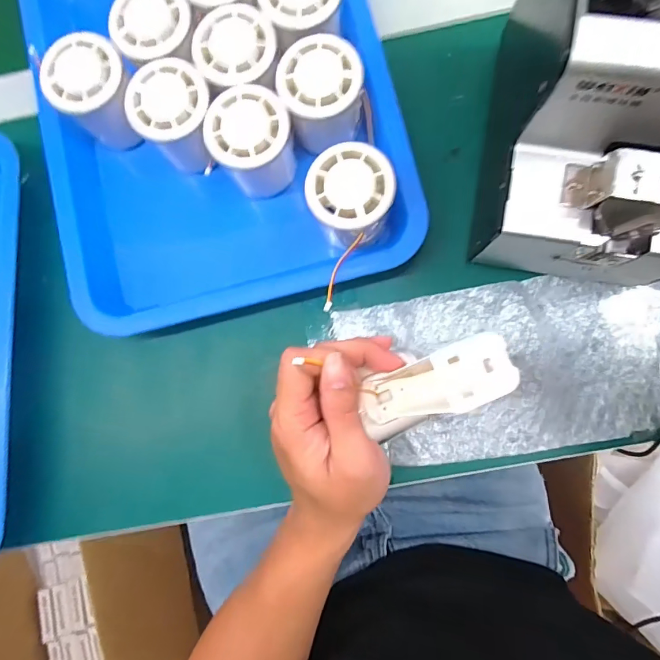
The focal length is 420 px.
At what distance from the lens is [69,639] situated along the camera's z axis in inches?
34.43

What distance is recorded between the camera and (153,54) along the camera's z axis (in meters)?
0.298

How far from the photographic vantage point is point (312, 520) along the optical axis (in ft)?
0.876

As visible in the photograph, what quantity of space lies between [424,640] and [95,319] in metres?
0.324

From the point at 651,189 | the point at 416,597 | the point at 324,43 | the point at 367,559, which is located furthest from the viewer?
the point at 367,559

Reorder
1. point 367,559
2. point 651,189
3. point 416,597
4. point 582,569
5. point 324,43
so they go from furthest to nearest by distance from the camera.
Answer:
point 582,569 > point 367,559 > point 416,597 > point 324,43 > point 651,189

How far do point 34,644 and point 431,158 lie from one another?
1149 millimetres

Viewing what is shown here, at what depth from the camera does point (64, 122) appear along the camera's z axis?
33.1 centimetres

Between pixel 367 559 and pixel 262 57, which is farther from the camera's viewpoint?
pixel 367 559

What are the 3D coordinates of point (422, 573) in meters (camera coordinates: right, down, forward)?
(0.077, 0.201, 0.351)

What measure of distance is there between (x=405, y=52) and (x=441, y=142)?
8.8 cm

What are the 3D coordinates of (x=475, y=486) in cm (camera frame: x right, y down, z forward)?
(15.2, 16.3, 44.2)

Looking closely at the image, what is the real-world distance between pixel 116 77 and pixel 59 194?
0.096 metres

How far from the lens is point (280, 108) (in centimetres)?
28.7

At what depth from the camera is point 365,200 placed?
0.277m

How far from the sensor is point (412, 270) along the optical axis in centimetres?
33.6

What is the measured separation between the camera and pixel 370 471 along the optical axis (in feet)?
0.775

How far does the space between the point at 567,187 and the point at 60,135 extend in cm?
36.4

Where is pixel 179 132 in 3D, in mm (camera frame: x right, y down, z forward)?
(-105, -137, 294)

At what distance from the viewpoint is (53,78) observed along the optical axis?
0.969 ft

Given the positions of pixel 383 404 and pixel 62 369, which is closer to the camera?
pixel 383 404

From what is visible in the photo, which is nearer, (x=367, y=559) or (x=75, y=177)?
(x=75, y=177)

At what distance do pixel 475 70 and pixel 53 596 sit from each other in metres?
1.176
